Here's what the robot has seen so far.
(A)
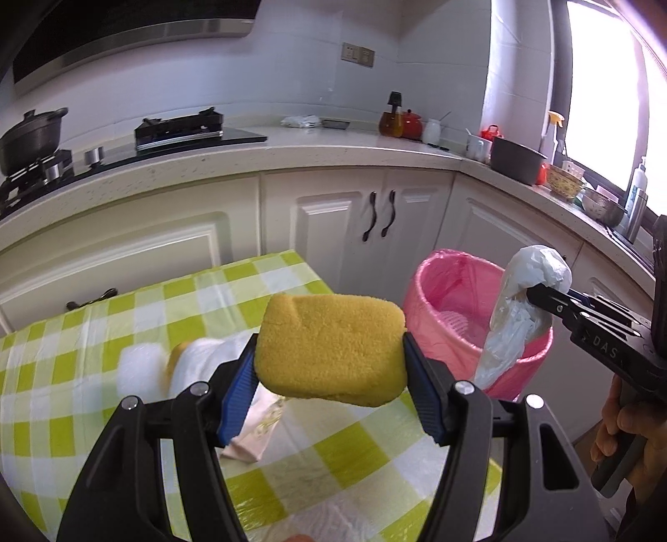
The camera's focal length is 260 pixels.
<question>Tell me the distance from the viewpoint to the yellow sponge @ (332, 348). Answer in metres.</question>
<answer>Roughly 0.103 meters.</answer>
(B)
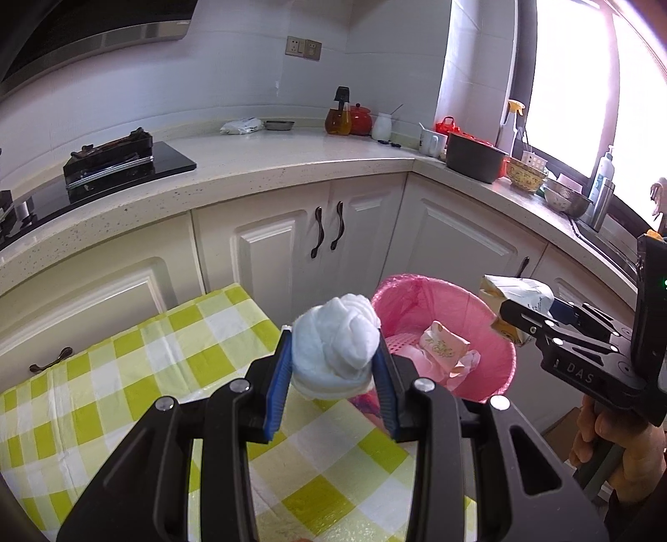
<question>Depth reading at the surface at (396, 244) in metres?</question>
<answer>Roughly 0.830 meters.</answer>
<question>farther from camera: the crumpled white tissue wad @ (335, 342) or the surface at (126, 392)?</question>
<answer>The surface at (126, 392).</answer>
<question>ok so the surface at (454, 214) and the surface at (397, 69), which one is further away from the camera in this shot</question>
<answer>The surface at (397, 69).</answer>
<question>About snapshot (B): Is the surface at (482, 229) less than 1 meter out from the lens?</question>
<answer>Yes.</answer>
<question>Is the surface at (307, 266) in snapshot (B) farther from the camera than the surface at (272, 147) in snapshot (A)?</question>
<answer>Yes.</answer>
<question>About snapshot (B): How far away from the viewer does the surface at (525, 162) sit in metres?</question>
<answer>Roughly 0.676 meters.</answer>
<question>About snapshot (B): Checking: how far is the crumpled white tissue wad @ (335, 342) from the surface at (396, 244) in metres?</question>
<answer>Roughly 0.766 meters.</answer>
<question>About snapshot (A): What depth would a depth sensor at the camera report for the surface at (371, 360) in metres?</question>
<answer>Roughly 0.101 meters.</answer>
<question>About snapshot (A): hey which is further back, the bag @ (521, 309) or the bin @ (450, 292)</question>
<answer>The bin.</answer>
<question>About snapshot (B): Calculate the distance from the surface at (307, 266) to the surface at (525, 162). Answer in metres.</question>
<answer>Roughly 0.864 meters.</answer>
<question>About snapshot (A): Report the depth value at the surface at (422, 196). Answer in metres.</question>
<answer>Roughly 0.677 meters.</answer>
